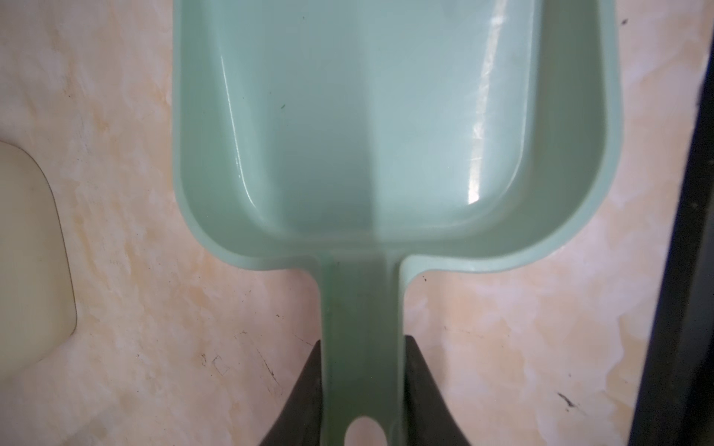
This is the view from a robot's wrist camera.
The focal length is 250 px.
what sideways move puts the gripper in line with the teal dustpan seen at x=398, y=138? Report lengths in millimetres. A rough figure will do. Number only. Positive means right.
17
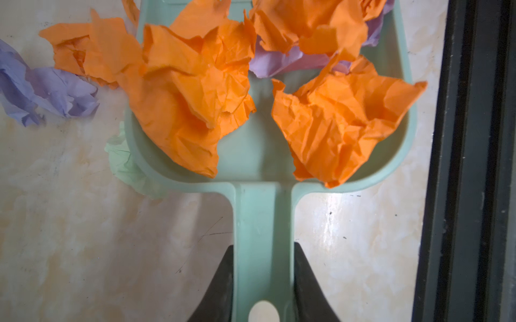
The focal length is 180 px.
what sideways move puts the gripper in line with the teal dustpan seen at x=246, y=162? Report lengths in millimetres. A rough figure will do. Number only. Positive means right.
-7
